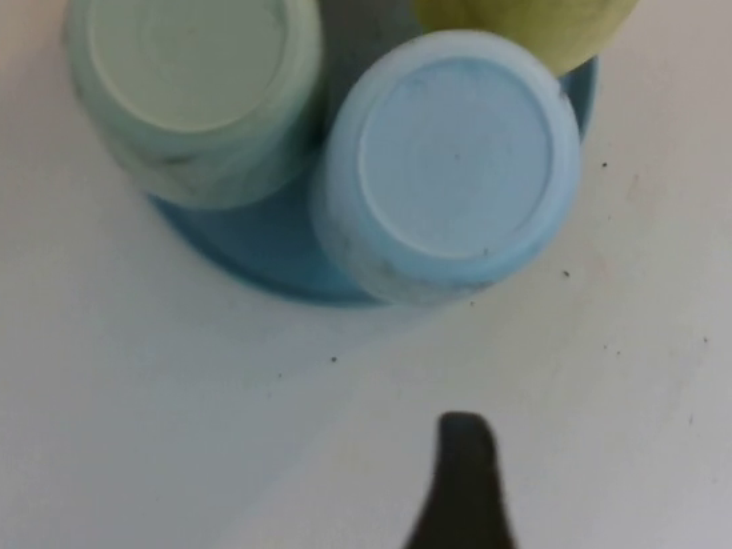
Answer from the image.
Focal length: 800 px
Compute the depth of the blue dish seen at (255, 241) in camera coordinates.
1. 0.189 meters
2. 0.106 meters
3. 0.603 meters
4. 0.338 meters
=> 4.
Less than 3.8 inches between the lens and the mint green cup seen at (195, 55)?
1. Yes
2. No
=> 2.
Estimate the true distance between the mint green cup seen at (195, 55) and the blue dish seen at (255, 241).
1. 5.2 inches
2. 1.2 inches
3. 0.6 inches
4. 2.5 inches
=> 1.
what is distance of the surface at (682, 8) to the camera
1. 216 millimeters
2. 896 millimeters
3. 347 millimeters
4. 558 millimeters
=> 3.
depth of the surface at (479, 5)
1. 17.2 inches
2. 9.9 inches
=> 2.
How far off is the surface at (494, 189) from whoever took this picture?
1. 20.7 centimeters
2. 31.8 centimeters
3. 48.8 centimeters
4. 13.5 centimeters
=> 1.
